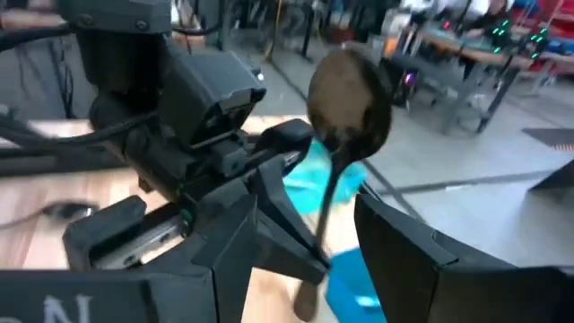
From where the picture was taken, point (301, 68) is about 158 inches away.
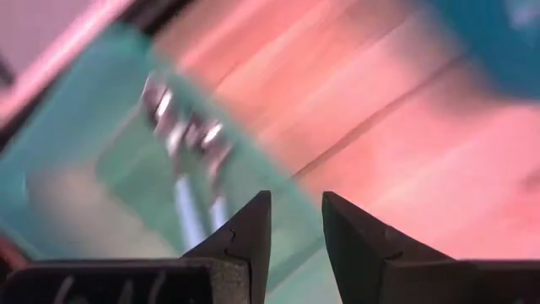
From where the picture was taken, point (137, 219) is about 8 inches away.
